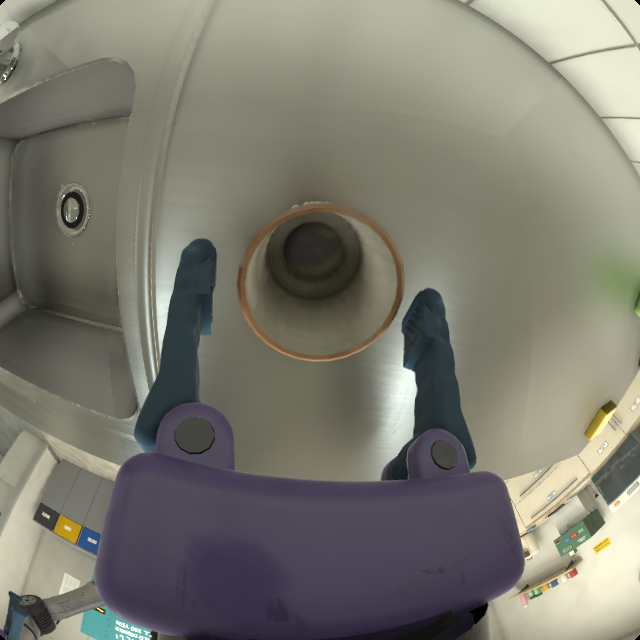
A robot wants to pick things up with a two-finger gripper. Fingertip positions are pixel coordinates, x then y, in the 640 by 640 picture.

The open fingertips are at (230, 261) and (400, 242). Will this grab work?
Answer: Yes

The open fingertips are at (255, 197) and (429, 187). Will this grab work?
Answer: No

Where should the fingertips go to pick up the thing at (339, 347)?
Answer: [[231, 260], [400, 249]]

